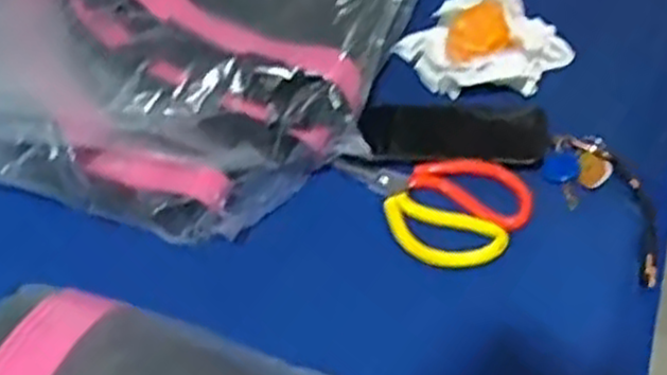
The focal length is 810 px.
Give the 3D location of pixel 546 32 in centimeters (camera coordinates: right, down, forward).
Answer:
(20.2, -14.7, 76.2)

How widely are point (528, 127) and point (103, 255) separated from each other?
0.383m

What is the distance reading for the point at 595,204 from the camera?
628mm

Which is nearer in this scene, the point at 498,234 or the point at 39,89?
the point at 498,234

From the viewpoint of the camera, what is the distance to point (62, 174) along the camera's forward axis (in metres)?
0.691

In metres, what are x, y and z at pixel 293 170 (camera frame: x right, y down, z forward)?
(-0.033, -0.014, 0.701)

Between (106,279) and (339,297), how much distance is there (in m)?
0.196

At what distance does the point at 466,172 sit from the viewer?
660 millimetres

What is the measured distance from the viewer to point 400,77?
31.31 inches

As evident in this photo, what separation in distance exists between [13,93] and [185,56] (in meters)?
0.137

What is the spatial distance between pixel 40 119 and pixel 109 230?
10.2 centimetres

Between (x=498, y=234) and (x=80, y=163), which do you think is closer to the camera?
(x=498, y=234)

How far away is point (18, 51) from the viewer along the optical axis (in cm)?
70.5

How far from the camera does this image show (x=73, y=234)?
0.693 m

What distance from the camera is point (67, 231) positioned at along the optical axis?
69.3 cm

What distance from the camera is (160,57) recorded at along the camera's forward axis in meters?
0.711

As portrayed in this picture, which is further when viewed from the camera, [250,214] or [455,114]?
[455,114]

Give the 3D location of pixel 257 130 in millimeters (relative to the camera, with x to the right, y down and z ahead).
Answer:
(-61, -46, 683)

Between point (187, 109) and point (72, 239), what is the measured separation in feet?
0.495

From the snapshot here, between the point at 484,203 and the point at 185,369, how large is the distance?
0.284 m

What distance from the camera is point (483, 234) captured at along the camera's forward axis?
0.613m
